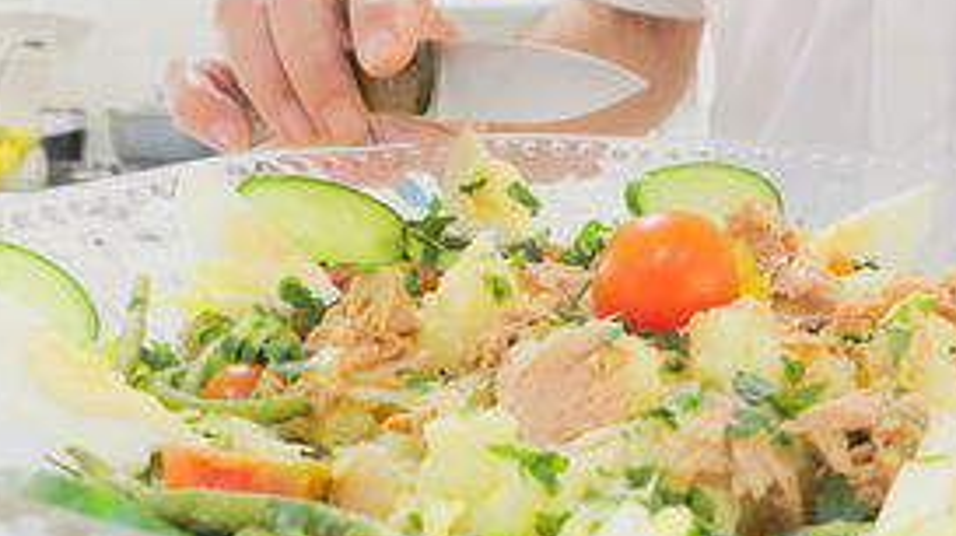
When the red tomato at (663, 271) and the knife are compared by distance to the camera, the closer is the red tomato.
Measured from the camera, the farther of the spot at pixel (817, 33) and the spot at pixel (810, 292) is the spot at pixel (817, 33).
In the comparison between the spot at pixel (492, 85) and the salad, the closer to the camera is the salad.
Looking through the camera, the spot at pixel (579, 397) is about 348 millimeters away.
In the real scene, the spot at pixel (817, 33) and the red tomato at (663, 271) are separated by 278 millimeters, point to point.
